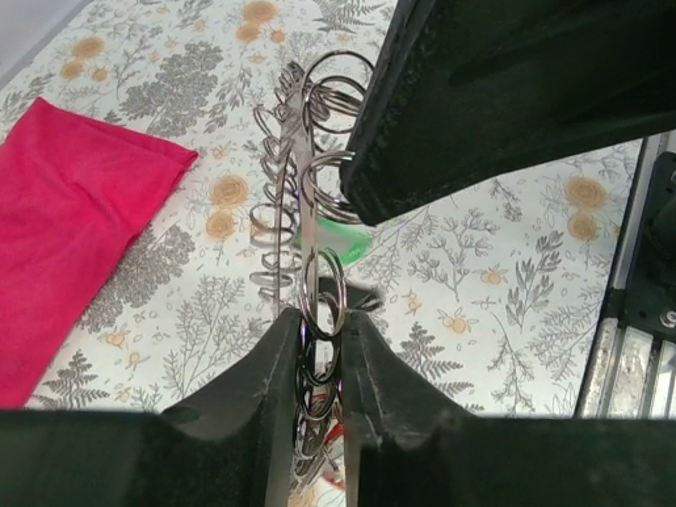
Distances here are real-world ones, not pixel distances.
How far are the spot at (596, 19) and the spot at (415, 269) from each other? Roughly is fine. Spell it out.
Thirty-nine centimetres
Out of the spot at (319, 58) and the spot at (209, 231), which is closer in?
The spot at (209, 231)
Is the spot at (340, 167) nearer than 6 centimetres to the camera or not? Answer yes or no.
No
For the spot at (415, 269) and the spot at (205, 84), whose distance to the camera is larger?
The spot at (205, 84)
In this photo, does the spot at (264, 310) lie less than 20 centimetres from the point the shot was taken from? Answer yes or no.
No
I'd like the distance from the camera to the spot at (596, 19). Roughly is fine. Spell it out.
Eight centimetres
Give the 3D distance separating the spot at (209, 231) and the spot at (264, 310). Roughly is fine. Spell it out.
Ten centimetres
